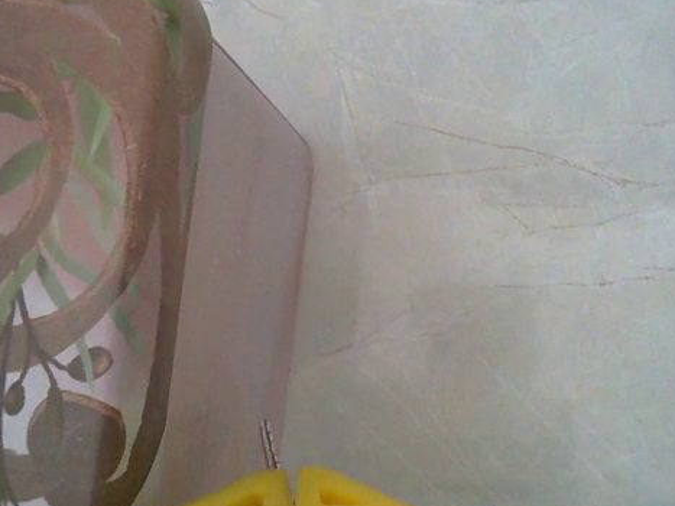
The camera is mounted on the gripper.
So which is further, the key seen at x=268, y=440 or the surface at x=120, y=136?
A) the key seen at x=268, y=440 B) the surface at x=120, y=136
A)
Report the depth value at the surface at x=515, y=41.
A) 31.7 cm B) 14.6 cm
B)
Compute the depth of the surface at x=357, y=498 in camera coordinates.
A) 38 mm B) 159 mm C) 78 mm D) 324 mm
C)
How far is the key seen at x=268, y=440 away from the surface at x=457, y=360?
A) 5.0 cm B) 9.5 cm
A)
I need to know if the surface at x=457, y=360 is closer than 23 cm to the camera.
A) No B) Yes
B)
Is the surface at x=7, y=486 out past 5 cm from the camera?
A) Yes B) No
A)
